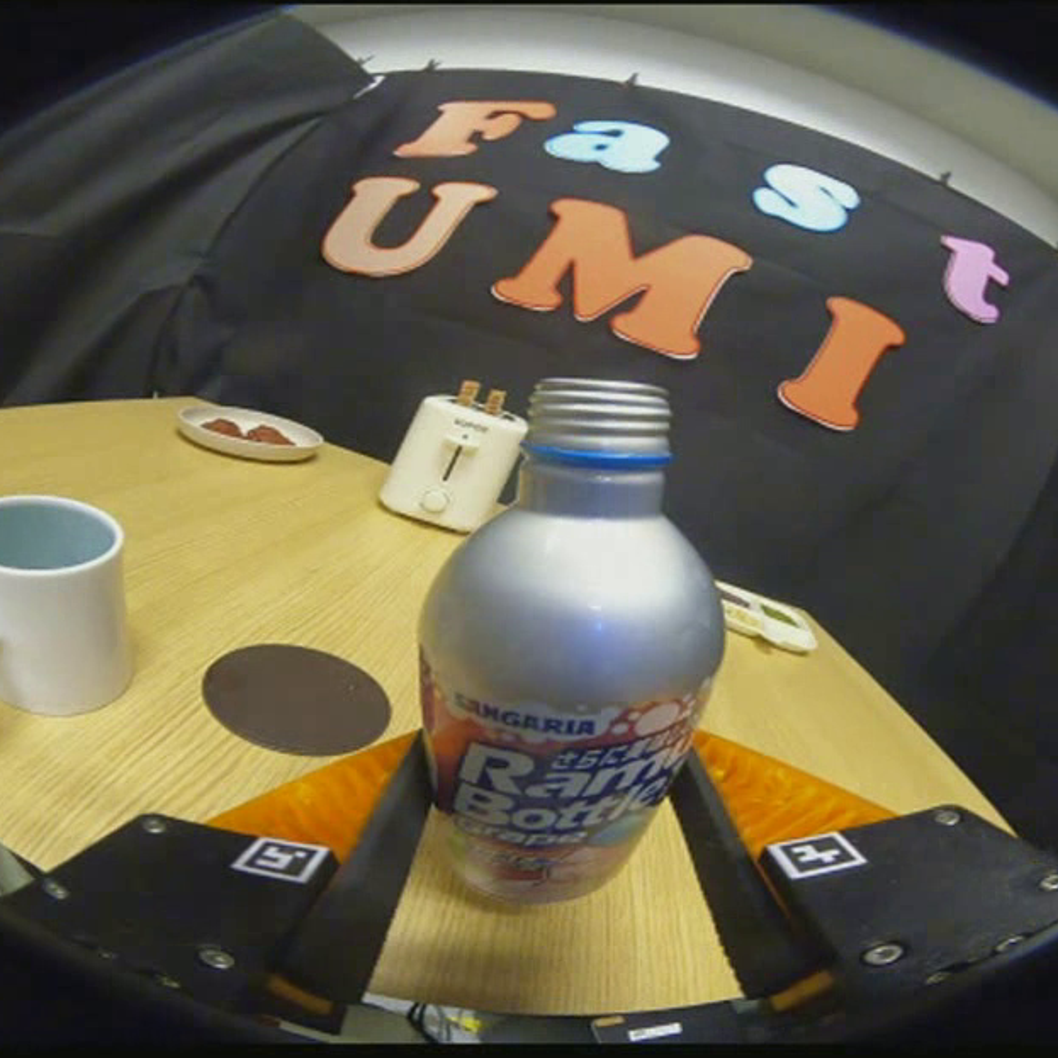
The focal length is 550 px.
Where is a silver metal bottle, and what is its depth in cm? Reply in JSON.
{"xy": [568, 612], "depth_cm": 9.7}
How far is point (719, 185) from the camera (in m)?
0.721
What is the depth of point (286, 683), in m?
0.253
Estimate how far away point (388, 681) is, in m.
0.294
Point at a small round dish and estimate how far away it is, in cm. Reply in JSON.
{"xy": [282, 450], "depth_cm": 62.9}
